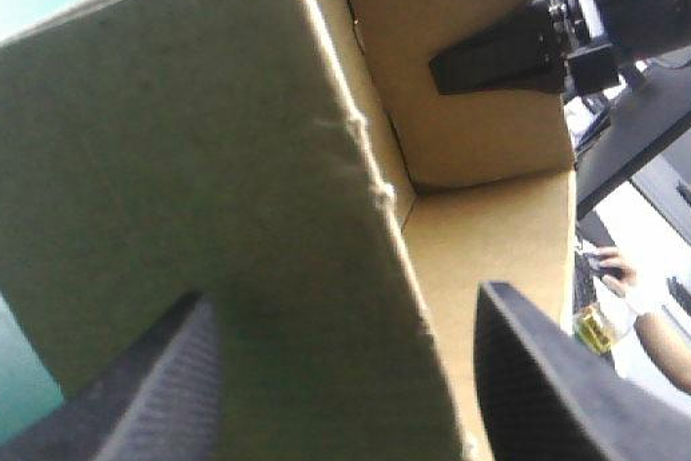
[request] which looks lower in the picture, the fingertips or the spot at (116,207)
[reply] The fingertips.
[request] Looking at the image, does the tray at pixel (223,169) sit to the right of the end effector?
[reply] No.
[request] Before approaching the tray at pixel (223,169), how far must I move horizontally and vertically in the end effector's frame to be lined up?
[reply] 0.9 in left, then 1.2 in up.
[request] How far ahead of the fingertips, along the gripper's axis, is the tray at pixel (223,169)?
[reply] 0.3 in.
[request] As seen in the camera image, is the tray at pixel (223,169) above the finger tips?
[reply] Yes.
